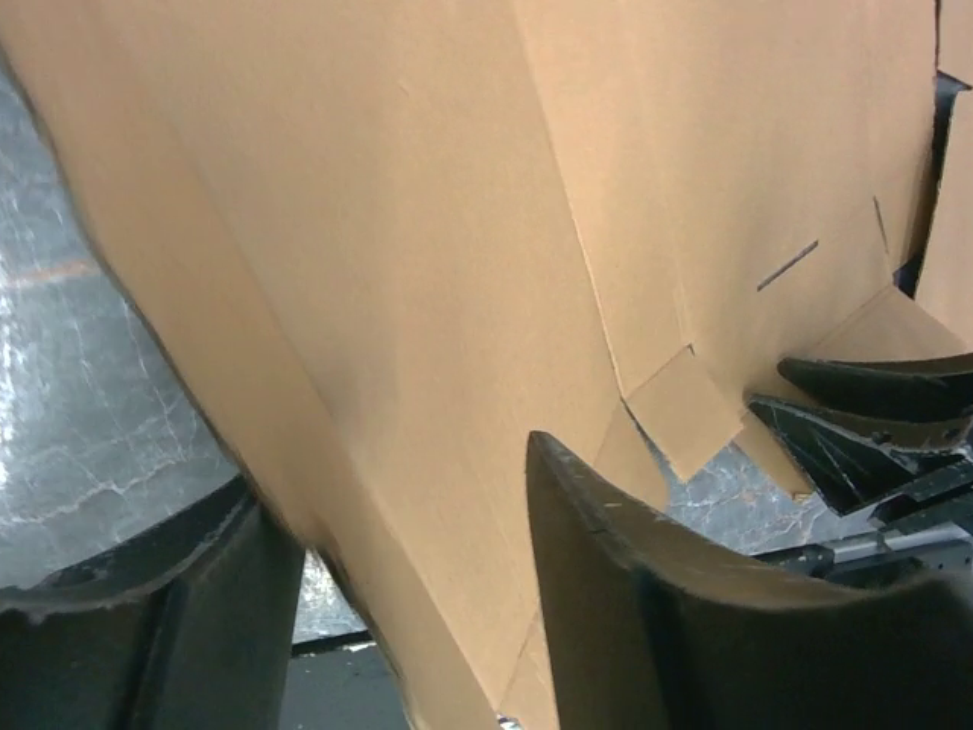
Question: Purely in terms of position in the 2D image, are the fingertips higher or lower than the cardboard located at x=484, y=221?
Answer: Lower

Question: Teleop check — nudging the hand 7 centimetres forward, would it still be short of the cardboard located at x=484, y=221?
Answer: Yep

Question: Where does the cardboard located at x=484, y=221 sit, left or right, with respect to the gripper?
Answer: right

